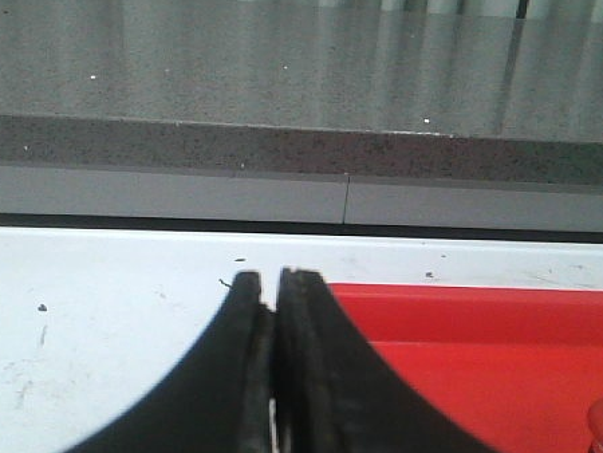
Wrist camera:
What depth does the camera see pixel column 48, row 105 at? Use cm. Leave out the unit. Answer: 51.3
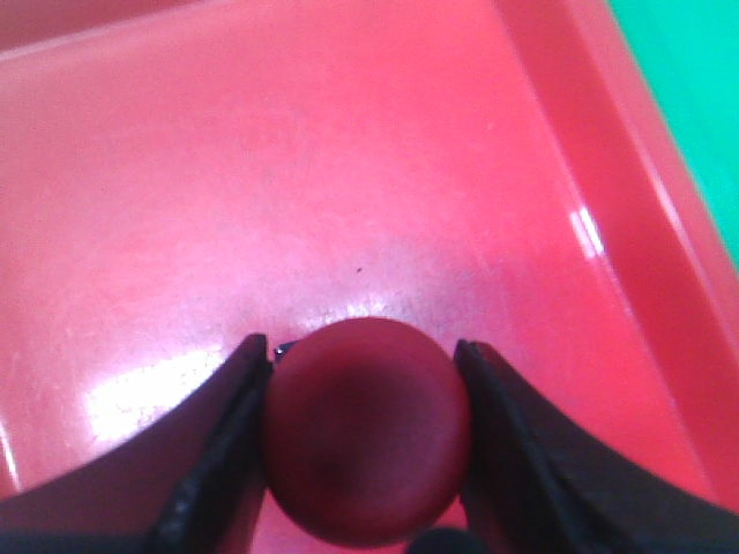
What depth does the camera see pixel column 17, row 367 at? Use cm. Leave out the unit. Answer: 18.3
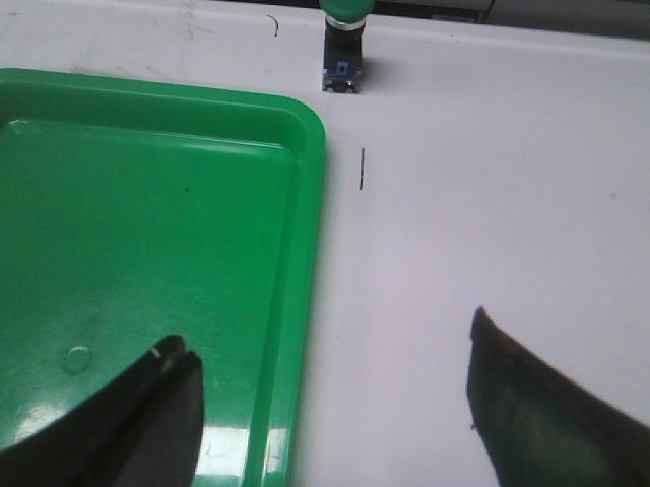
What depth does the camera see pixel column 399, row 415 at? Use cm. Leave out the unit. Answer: 29.0
